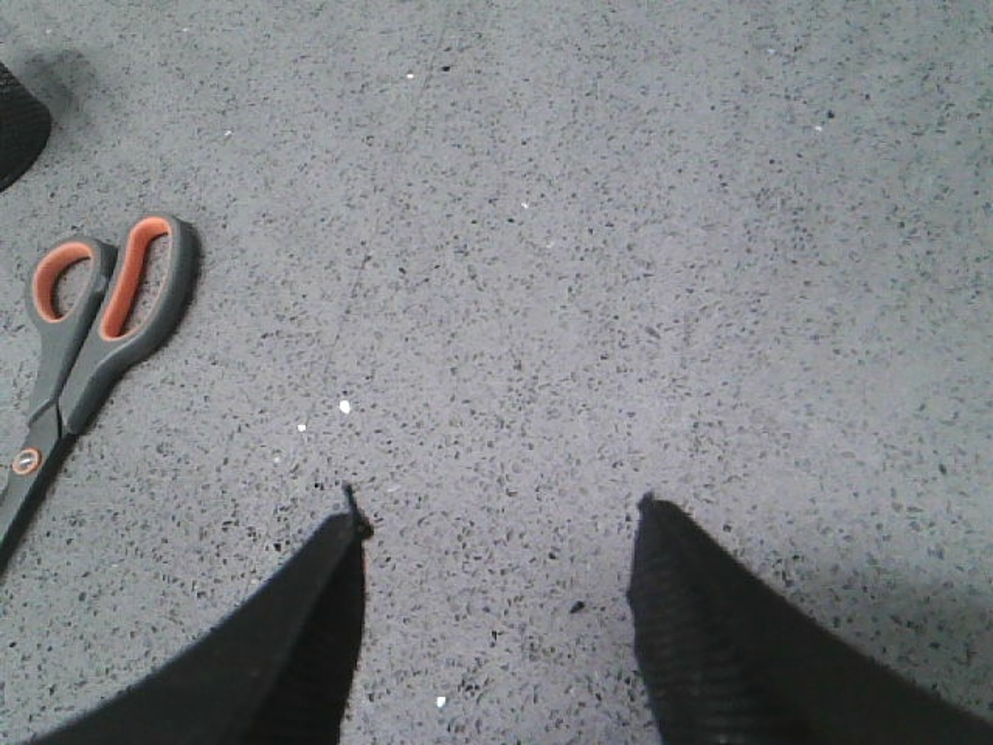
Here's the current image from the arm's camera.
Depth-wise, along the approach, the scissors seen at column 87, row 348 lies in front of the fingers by 19.8 cm.
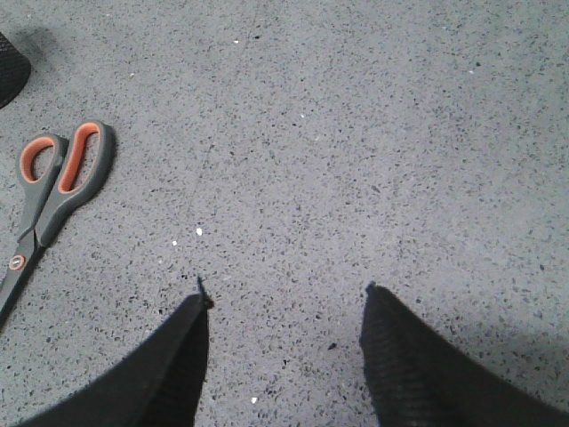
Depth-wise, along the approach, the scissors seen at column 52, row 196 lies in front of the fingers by 20.0 cm.
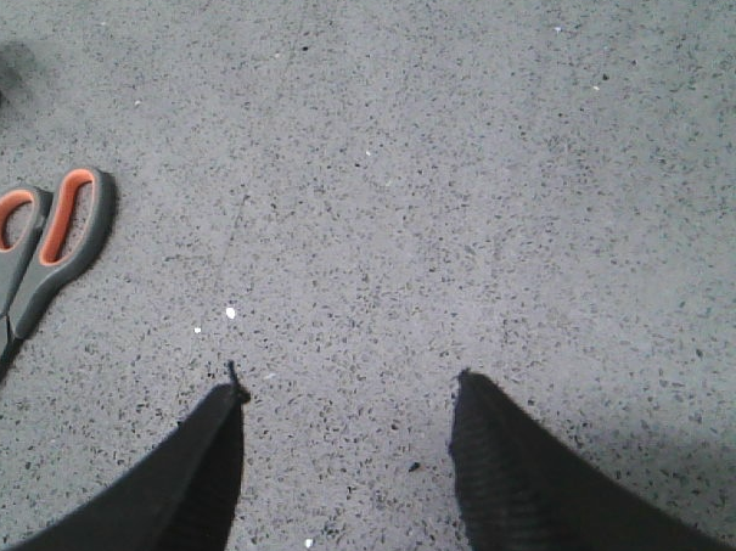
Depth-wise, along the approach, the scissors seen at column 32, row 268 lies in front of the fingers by 19.9 cm.
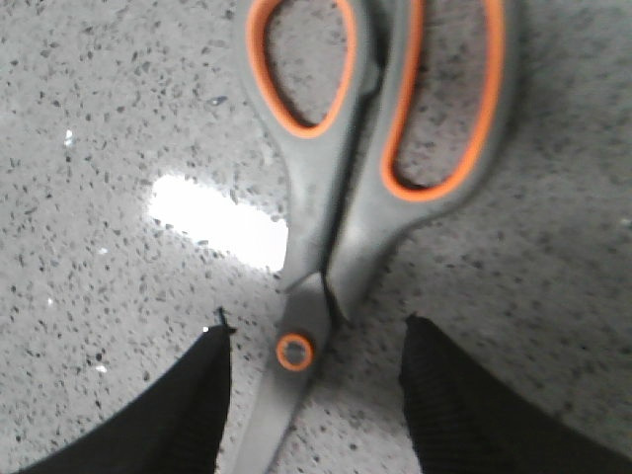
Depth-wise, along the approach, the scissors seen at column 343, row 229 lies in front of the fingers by 2.6 cm.
